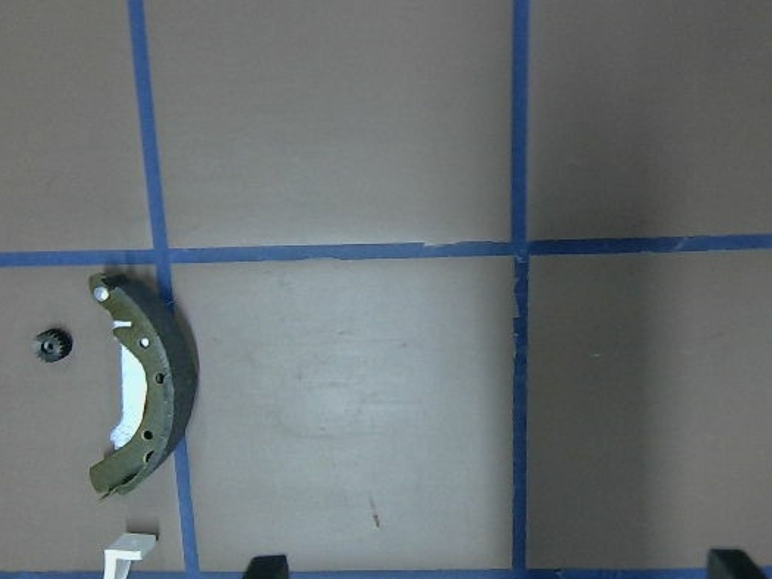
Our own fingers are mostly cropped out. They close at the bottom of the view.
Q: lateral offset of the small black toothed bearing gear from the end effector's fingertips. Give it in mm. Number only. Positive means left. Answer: 277
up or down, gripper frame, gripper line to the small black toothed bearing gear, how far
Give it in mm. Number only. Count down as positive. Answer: -10
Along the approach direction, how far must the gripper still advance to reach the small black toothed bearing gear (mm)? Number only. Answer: 305
